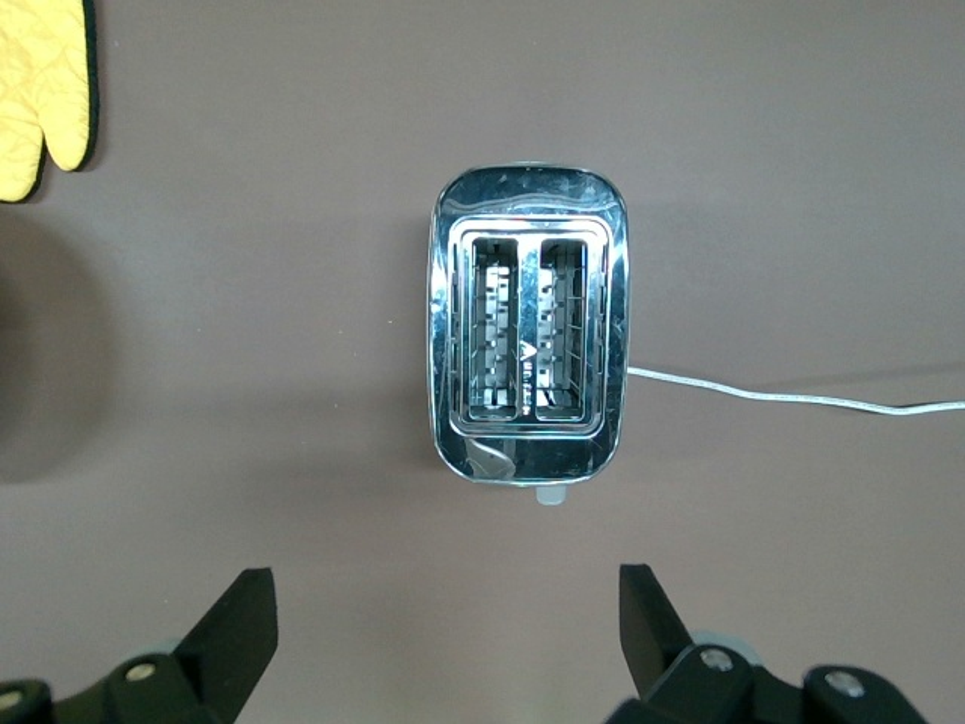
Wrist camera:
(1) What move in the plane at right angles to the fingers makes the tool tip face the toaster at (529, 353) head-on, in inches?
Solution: 1.8in right, then 1.4in up.
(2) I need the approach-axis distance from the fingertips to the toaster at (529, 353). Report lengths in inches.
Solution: 11.3in.
